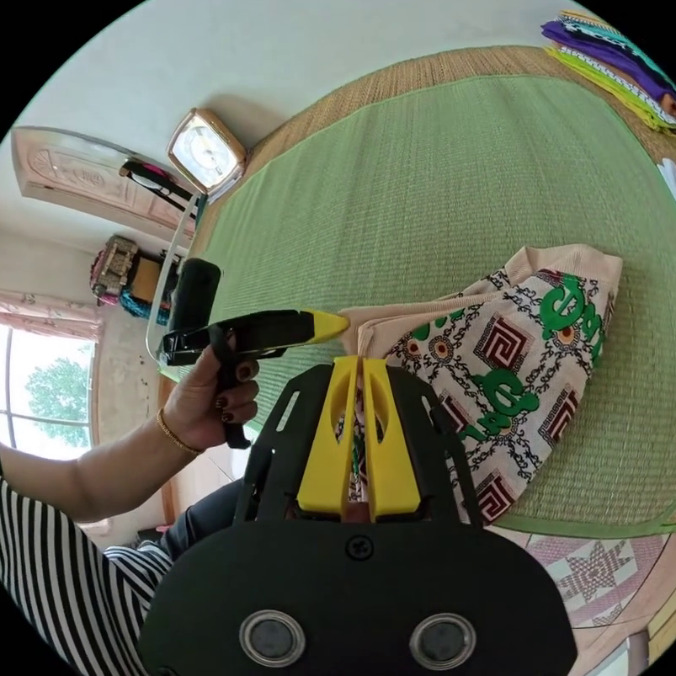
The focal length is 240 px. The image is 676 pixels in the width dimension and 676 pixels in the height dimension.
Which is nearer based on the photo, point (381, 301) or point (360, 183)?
point (381, 301)

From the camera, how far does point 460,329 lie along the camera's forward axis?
0.562 ft

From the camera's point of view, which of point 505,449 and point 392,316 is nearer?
point 505,449

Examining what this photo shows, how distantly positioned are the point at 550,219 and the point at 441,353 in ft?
0.582

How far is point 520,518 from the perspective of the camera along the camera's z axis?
0.111 metres

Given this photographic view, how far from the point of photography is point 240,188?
27.07 inches

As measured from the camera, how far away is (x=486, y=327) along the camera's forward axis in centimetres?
15.9

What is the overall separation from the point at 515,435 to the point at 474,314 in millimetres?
98

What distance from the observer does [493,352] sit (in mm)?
152

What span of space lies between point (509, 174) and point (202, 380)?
368 millimetres

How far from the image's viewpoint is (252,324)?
0.173m

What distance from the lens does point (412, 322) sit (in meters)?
0.193

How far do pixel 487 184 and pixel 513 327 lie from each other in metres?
0.177

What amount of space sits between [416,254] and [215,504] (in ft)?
1.384

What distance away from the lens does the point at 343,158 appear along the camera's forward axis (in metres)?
0.362

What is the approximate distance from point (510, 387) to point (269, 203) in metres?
0.575

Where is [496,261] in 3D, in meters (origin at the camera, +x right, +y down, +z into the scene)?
(0.143, -0.075, 0.182)

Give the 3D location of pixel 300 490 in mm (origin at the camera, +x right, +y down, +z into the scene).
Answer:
(-12, 43, 58)

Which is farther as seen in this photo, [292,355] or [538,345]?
[292,355]

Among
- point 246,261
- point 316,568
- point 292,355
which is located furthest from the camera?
point 246,261

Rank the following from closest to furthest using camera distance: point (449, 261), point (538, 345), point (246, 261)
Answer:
point (538, 345) → point (449, 261) → point (246, 261)

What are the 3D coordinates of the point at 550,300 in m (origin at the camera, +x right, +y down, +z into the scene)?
(0.144, -0.031, 0.120)

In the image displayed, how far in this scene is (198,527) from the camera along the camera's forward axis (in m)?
0.237
